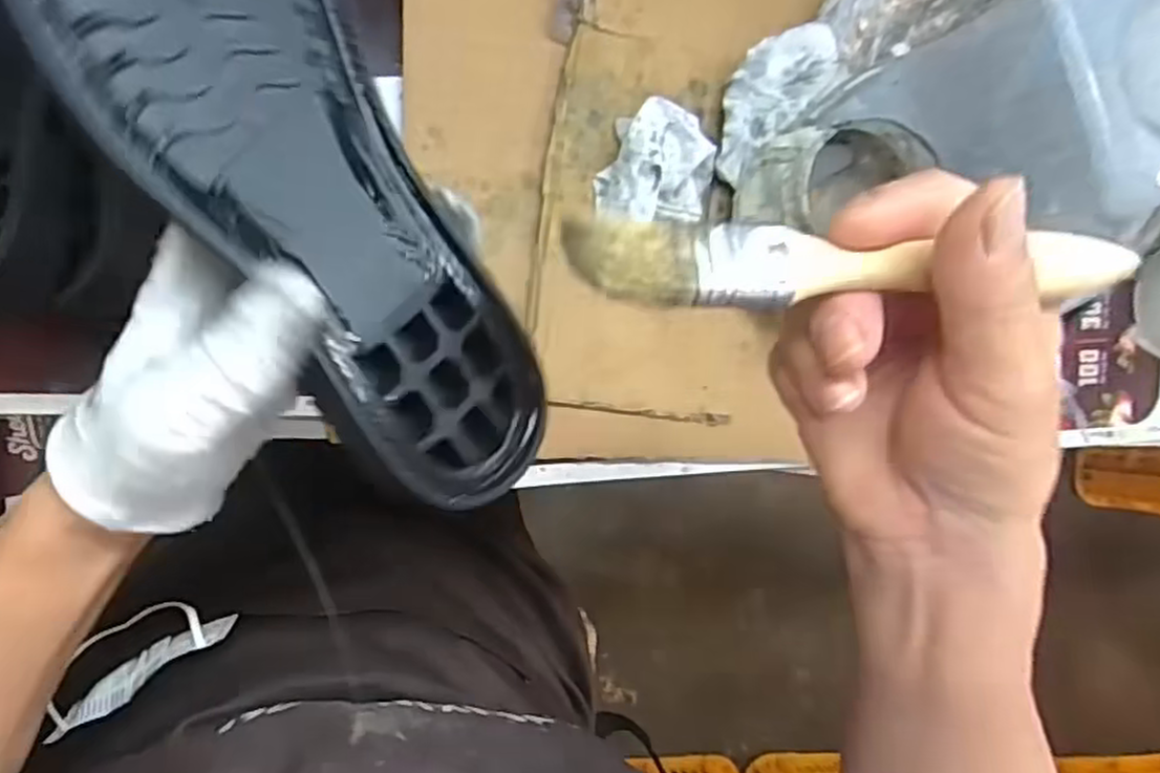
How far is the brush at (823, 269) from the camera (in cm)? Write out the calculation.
Edge pixels: (567, 261), (1133, 276)
Actual size across the line of sight ~ 14.3 cm
Size in the image = sqrt((1133 - 567)**2 + (276 - 261)**2) = 566 px
Focal length ~ 770 px
Distance from the camera = focal length * actual size / size in the image = 770 * 14.3 / 566 = 19.5 cm
